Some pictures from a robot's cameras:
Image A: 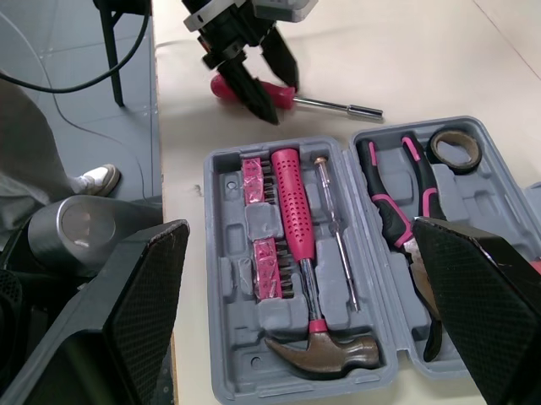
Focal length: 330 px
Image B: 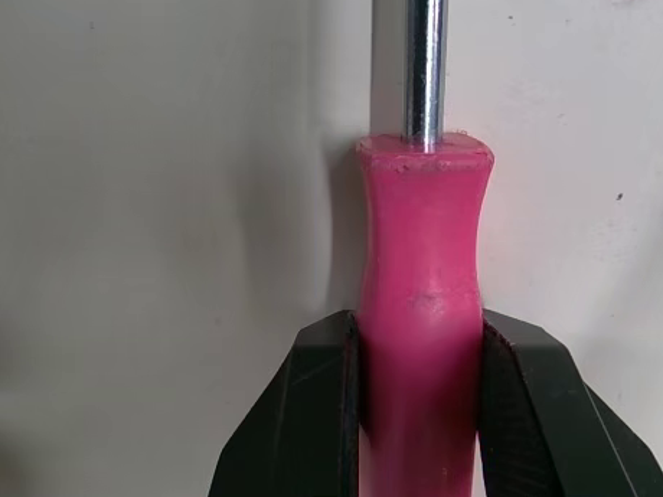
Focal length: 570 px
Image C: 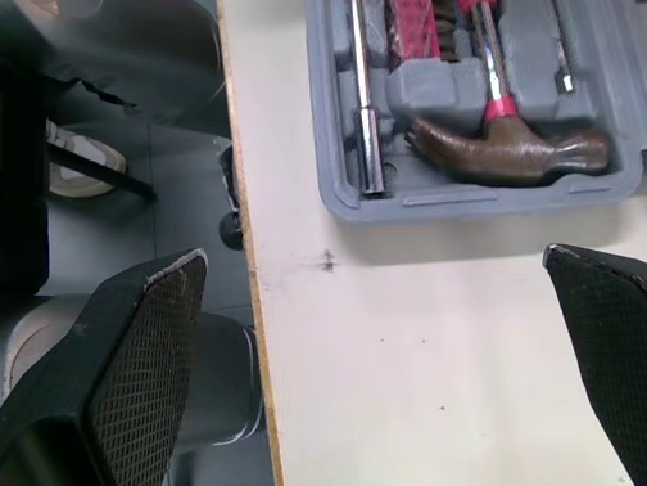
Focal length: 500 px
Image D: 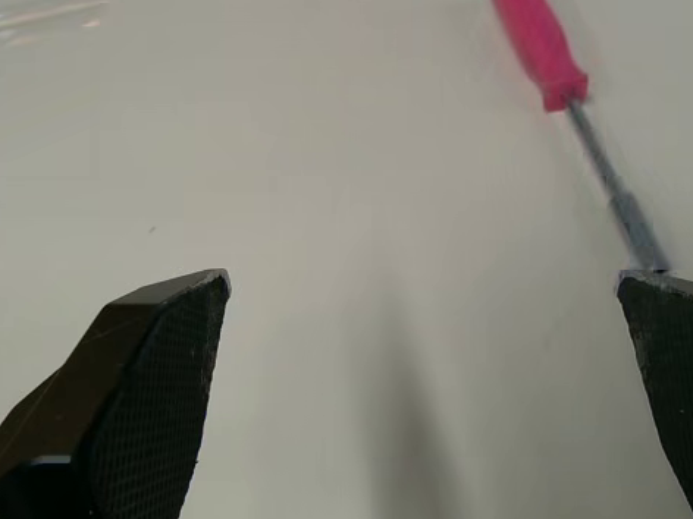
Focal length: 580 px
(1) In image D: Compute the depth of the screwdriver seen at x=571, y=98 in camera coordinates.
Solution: 23.0 centimetres
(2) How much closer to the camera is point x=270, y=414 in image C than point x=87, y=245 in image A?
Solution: 17.0 centimetres
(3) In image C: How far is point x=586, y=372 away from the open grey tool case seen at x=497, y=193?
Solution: 10.0 centimetres
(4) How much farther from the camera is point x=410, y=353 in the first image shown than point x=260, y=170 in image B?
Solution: 11.9 centimetres
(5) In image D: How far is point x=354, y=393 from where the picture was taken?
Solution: 17.9 centimetres
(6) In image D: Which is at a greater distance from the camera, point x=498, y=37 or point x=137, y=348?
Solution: point x=498, y=37
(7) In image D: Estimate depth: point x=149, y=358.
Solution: 7.0 centimetres
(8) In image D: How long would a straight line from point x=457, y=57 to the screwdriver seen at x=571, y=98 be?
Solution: 6.2 centimetres
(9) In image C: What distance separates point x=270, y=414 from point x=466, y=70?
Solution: 15.1 centimetres
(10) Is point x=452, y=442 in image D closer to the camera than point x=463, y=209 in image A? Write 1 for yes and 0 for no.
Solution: 1
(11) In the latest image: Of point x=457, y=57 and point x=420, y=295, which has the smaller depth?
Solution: point x=420, y=295
